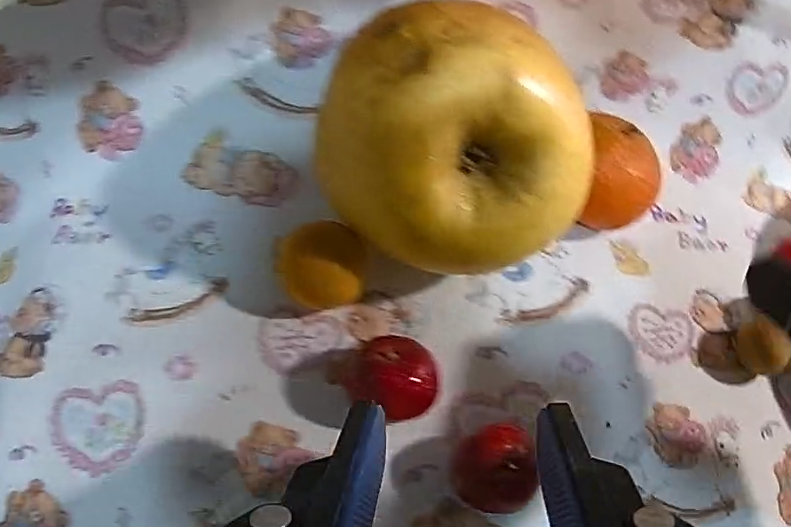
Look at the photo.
Suppose the image were accidentally flipped horizontally. Would the orange at (627,161) then show up to the left or right of the small yellow fruit at (321,262)? -> left
In image terms, which way, left or right, should the gripper shift to go from the small yellow fruit at (321,262) over to the orange at (627,161)? -> right
